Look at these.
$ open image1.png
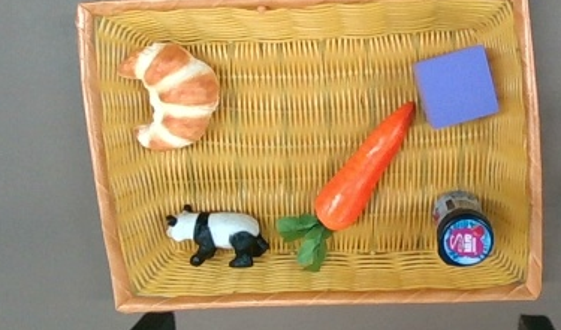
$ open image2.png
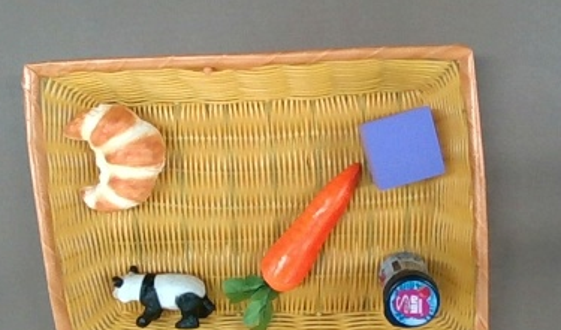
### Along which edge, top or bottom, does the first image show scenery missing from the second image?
bottom

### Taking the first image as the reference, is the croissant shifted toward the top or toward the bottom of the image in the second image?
toward the bottom

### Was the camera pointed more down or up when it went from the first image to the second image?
up

